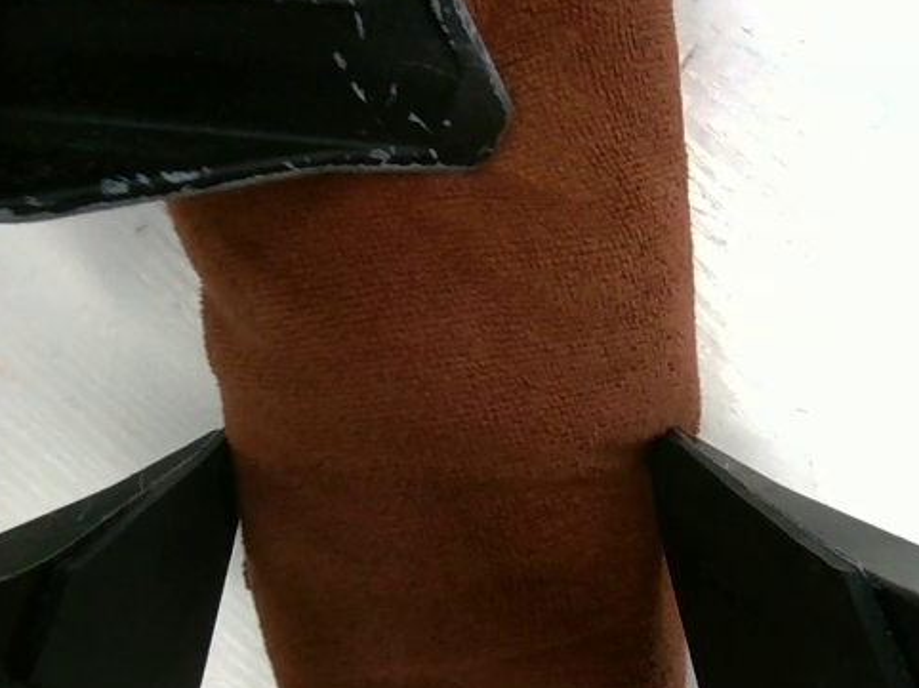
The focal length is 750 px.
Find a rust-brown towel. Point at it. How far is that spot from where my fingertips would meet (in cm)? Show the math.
Where the fingertips would meet: at (446, 449), depth ≈ 14.9 cm
Rust-brown towel: at (452, 357), depth ≈ 12.3 cm
Forward = object depth − fingertip depth = 12.3 − 14.9 = -2.6 cm
Right of the fingertips ≈ 0.1 cm
Down from the fingertips ≈ -1.8 cm
Straight-line distance = √(forward² + right² + down²) = √((-2.6)² + 0.1² + (-1.8)²) = 3.2 cm
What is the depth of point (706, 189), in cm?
15.5
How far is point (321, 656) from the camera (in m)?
0.140
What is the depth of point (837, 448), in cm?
16.0
